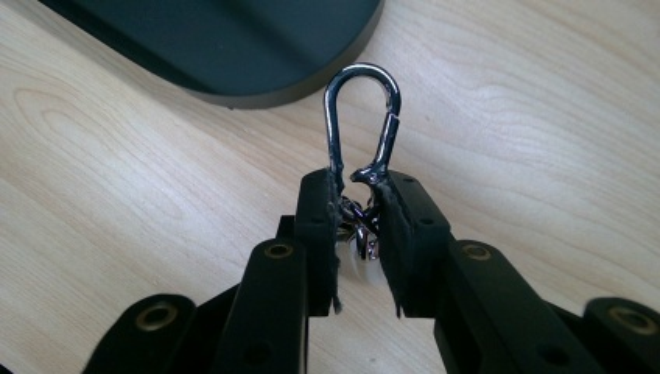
Question: Tell me the distance between the camera and point 204,78. (Unit: mm)
Answer: 190 millimeters

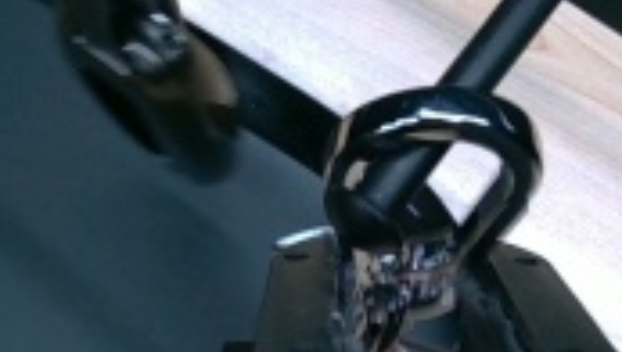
Question: Tell me the distance between the camera and point 566,264. (Unit: mm)
Answer: 268 millimeters

